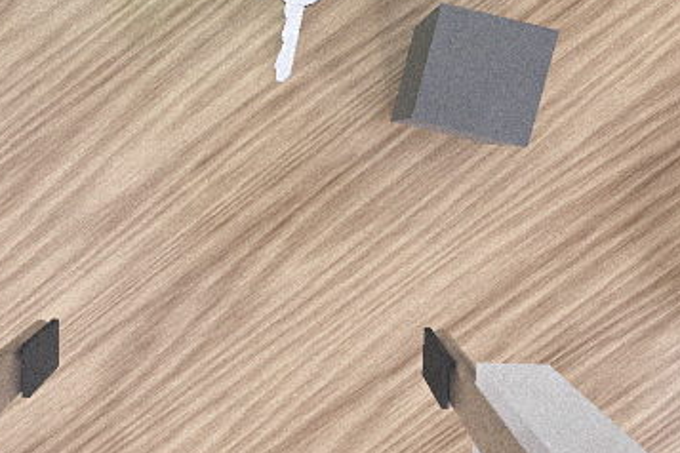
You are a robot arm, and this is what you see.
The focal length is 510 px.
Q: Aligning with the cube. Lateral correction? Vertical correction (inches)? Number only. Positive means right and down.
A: 2.9, -3.0
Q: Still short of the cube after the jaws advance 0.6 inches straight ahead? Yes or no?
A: Yes
